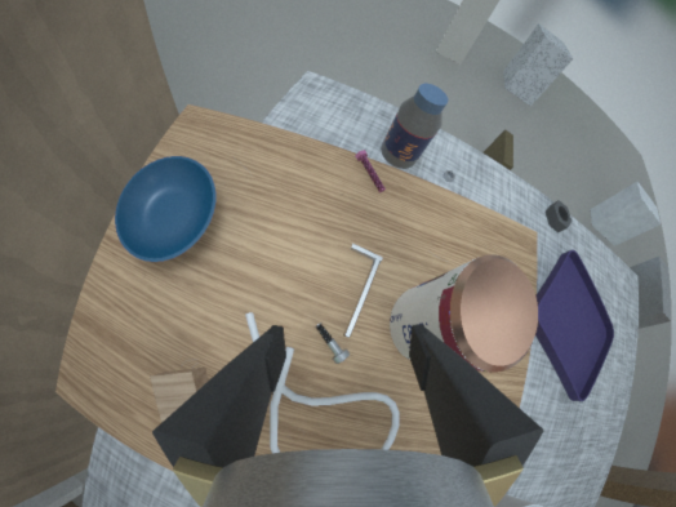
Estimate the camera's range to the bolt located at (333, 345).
22.1 cm.
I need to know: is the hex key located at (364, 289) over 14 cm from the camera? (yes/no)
Yes.
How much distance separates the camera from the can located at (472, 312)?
14.2 cm.
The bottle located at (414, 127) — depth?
23.5 cm.
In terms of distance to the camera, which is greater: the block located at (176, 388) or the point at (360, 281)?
The point at (360, 281).
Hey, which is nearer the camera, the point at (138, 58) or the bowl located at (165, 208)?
The bowl located at (165, 208).
